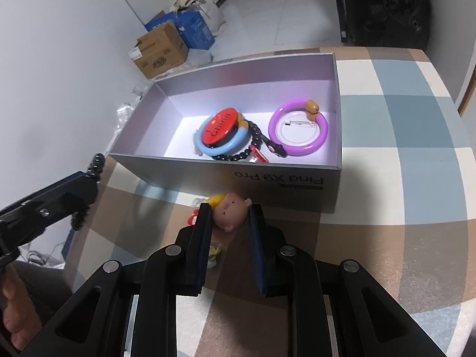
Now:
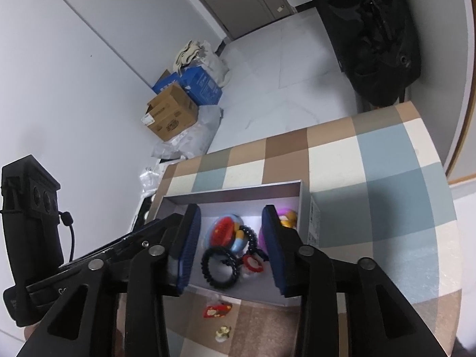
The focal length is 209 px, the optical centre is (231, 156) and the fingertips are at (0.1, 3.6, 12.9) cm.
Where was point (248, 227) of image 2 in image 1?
[251, 122]
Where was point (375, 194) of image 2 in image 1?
[393, 106]
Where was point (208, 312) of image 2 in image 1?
[193, 221]
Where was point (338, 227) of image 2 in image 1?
[355, 129]
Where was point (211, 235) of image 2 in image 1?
[206, 128]
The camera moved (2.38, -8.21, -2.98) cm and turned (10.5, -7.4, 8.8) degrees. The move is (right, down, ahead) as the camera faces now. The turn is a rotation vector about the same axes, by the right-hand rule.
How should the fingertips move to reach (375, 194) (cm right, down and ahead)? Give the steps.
In image 1: (393, 106)
Lens distortion: too large to triangulate
Estimated depth ~ 16.5 cm
Right of the camera ~ 14.0 cm
Down from the camera ~ 3.7 cm
From the fingertips = (right, down, depth) - fingertips = (14.0, 3.7, 16.5) - (0.1, 3.6, 12.9) = (13.9, 0.1, 3.6) cm
Between the fingers? no
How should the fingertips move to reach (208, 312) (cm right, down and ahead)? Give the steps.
In image 1: (193, 221)
Lens distortion: too large to triangulate
Estimated depth ~ 16.7 cm
Right of the camera ~ -2.3 cm
Down from the camera ~ 15.8 cm
From the fingertips = (right, down, depth) - fingertips = (-2.3, 15.8, 16.7) - (0.1, 3.6, 12.9) = (-2.4, 12.2, 3.8) cm
Between the fingers? no
